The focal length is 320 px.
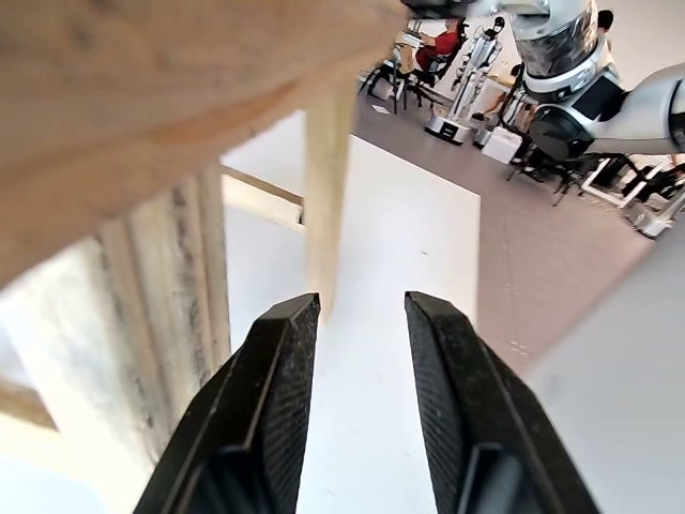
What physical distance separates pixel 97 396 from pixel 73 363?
0.037ft

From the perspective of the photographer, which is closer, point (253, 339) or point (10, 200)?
point (10, 200)

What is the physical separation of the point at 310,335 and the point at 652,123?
0.358 meters

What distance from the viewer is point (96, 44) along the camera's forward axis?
5.3 centimetres

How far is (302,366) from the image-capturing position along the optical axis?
78 millimetres

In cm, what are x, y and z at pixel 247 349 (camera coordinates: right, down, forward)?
(-2.2, 1.5, 6.7)

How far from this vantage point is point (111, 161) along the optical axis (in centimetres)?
6.0

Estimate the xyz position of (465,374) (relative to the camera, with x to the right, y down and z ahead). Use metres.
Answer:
(0.021, 0.018, 0.061)

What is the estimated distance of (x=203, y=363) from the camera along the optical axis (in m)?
0.100

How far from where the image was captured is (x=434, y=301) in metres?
0.085

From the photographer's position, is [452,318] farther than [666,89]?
No

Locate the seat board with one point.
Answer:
(162,87)

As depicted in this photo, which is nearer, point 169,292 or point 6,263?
point 6,263

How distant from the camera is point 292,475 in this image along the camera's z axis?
70 millimetres

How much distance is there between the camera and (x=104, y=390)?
8.0 cm

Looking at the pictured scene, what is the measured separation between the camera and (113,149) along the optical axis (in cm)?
6.0

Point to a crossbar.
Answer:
(262, 197)

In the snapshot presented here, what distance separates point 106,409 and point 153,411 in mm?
11

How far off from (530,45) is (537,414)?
0.331m
